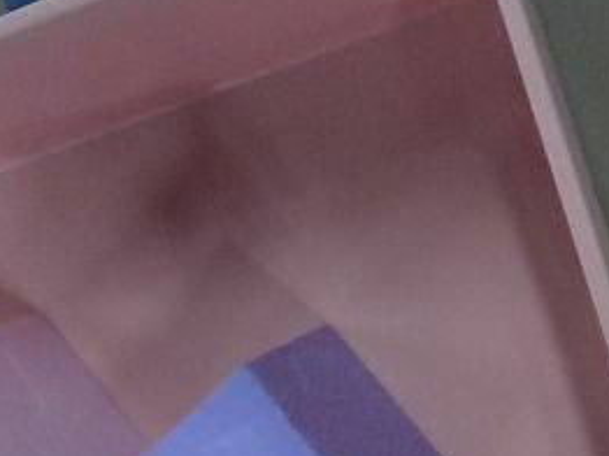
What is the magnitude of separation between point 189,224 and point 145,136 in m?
0.03

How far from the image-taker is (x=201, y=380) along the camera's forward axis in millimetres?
336

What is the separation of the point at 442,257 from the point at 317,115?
0.06 meters

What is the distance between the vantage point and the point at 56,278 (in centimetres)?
35.1

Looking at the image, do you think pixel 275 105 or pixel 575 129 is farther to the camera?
pixel 275 105

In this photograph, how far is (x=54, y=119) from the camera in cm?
30.9

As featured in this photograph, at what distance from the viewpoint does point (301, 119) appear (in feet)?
1.05

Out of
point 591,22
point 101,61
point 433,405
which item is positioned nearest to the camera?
point 101,61

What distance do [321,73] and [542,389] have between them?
11.1 cm

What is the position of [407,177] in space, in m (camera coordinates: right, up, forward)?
(0.030, 0.014, 0.309)

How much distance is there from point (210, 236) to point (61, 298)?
0.175ft

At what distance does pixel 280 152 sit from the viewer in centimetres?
32.2

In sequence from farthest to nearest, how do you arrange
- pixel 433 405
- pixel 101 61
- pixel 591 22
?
pixel 433 405 > pixel 591 22 > pixel 101 61

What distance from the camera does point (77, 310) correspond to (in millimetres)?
349

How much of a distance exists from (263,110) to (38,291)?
3.65 inches

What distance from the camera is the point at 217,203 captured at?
33.0 centimetres

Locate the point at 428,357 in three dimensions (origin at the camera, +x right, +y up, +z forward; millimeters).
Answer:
(36, -37, 311)

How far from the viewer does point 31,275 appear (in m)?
0.35

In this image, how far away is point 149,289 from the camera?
1.115 ft

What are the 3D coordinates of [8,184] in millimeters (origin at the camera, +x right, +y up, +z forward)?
(-91, 14, 355)
